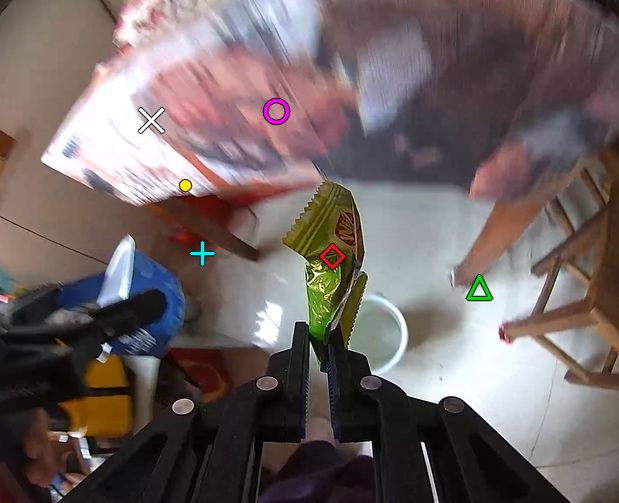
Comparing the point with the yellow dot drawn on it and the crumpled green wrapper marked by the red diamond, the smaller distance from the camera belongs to the crumpled green wrapper marked by the red diamond.
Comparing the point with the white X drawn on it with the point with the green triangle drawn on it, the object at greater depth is the point with the green triangle drawn on it.
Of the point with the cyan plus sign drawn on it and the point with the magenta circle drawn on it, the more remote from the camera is the point with the cyan plus sign drawn on it.
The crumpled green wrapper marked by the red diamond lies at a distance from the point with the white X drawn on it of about 21.7cm.
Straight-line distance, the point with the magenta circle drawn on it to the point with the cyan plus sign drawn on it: 90.2cm.
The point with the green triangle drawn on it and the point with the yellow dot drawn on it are 71.3cm apart.
